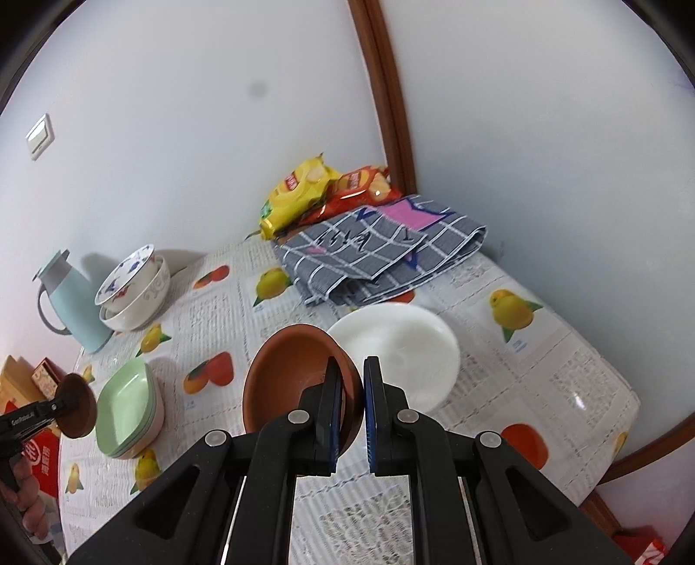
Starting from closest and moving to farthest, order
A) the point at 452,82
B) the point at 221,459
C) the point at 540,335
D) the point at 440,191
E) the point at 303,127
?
the point at 221,459 < the point at 540,335 < the point at 452,82 < the point at 303,127 < the point at 440,191

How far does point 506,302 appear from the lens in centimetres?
28.1

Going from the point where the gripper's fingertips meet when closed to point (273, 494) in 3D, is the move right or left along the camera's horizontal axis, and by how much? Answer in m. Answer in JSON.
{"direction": "left", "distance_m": 0.019}

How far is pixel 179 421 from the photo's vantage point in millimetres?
255

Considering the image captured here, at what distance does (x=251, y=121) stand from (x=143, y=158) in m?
0.251

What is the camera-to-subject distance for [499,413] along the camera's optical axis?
19.9 centimetres

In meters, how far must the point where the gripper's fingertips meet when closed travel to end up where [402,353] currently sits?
0.140

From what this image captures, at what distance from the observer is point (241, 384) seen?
0.284m

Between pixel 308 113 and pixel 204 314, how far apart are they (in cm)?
47.0

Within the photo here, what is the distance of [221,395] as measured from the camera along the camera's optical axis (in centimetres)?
27.6

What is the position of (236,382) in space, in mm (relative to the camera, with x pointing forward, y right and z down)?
(287, -138, 102)

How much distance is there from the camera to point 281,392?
4.87 inches

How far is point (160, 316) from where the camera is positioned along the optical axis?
1.381 feet

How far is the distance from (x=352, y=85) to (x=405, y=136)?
0.182 metres

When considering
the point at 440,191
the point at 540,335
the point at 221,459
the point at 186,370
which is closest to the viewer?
the point at 221,459

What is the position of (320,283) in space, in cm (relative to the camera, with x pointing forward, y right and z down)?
(29.4, -3.5, -1.5)

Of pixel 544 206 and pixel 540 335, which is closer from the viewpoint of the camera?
pixel 540 335

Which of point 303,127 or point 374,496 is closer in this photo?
point 374,496

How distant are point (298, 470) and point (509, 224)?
50.4 centimetres

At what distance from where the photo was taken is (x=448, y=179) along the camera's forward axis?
52.1 cm

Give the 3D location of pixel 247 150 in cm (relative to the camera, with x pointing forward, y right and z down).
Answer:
(48.4, -22.8, -31.5)

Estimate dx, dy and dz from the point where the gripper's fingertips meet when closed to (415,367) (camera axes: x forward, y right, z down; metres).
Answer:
(0.117, 0.059, 0.031)

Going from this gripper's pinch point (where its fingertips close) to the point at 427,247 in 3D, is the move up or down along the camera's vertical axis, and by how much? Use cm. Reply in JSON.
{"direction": "up", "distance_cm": 10.4}

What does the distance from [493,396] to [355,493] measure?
15.1cm

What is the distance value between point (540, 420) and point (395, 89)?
65.8cm

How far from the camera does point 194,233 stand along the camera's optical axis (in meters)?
0.527

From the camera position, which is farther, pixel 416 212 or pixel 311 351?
pixel 416 212
